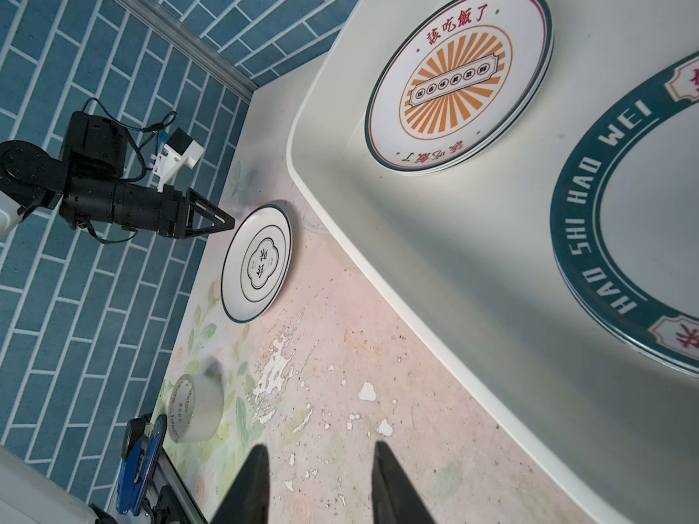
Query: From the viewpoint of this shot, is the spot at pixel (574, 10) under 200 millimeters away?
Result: no
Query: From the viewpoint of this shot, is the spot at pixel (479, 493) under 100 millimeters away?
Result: no
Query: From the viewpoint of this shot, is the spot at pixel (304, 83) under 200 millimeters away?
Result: no
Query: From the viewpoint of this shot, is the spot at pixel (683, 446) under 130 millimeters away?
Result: no
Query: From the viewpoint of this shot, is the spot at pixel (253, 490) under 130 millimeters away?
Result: yes
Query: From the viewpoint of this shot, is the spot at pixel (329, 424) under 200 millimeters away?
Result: no
